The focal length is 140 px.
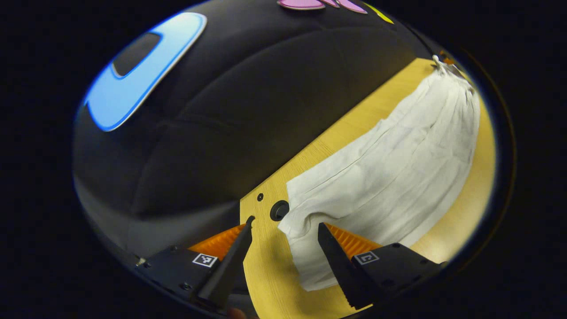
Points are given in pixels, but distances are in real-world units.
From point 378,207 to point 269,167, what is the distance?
25.7 cm

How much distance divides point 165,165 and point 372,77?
54.4 centimetres

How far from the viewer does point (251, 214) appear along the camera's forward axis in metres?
0.325

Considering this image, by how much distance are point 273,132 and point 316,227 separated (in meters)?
0.211

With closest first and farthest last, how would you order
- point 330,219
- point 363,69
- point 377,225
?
point 377,225, point 330,219, point 363,69

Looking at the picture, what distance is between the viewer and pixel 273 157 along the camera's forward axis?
0.327 metres

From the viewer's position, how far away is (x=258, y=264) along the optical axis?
0.680ft

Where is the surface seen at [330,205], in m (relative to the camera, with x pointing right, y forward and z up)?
(0.073, 0.202, -0.075)

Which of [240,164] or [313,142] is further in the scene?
[313,142]

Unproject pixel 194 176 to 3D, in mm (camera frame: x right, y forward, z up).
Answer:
(-187, 257, -33)

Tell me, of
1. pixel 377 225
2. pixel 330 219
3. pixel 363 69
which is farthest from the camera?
pixel 363 69

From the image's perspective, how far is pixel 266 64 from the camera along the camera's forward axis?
17.0cm

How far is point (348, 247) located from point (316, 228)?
0.382 feet

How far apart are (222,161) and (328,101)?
0.883 feet

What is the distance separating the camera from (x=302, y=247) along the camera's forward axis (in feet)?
0.613

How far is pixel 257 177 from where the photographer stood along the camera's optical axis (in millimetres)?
352

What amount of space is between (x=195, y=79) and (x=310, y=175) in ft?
0.934

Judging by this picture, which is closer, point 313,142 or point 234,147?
point 234,147

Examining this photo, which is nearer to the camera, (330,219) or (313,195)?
(330,219)

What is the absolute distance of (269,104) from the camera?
0.226m

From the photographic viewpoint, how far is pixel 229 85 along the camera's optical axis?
17.4 cm

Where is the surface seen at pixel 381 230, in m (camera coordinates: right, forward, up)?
(0.128, 0.131, -0.099)

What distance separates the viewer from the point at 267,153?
0.309m
